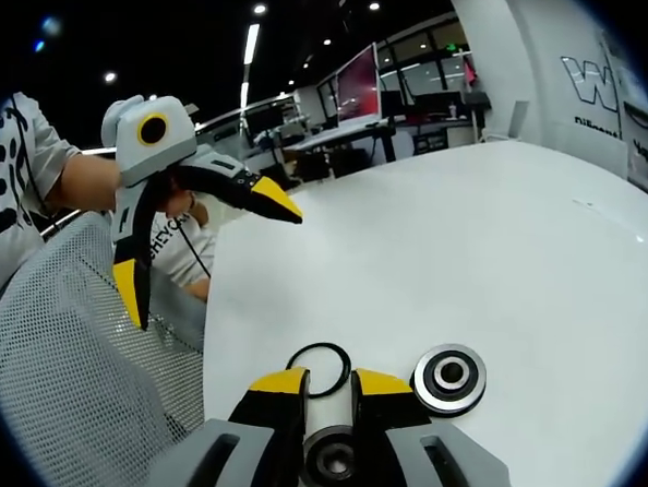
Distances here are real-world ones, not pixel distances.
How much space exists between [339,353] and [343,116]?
2.538ft

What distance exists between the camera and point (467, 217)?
0.25 m

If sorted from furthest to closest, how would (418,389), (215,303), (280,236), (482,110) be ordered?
(482,110)
(280,236)
(215,303)
(418,389)

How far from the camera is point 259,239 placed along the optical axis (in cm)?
34.5

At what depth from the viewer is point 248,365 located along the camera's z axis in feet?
0.50

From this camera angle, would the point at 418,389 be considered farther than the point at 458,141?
No

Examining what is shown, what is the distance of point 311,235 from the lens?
1.016ft

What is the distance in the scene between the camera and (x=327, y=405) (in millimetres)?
112

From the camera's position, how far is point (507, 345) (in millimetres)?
104

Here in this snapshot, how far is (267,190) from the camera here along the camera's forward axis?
16.9 cm

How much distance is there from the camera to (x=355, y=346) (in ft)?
0.48

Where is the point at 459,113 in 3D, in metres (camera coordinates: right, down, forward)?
(1.321, -1.313, 1.726)

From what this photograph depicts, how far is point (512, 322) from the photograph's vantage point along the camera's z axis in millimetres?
116

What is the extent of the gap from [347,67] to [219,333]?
0.79 metres

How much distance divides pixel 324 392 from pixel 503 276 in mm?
170

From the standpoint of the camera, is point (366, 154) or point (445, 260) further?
point (366, 154)

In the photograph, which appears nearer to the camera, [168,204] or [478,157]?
[168,204]

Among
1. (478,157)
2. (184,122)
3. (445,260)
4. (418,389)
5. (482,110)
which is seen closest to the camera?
(418,389)

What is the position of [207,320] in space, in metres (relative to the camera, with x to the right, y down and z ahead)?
(-0.120, 0.078, 0.207)

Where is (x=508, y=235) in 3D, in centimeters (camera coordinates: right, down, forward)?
(20.3, -1.2, 19.5)

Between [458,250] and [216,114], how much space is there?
4927 millimetres

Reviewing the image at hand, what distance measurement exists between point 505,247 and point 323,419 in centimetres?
22.5

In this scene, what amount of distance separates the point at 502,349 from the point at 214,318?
0.820 feet
